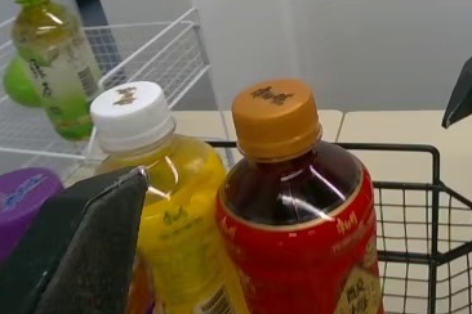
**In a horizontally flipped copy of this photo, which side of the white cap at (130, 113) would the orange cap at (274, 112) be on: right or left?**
Left

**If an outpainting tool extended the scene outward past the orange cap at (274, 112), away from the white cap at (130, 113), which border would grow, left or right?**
Right

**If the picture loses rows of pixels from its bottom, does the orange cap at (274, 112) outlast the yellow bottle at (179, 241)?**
Yes

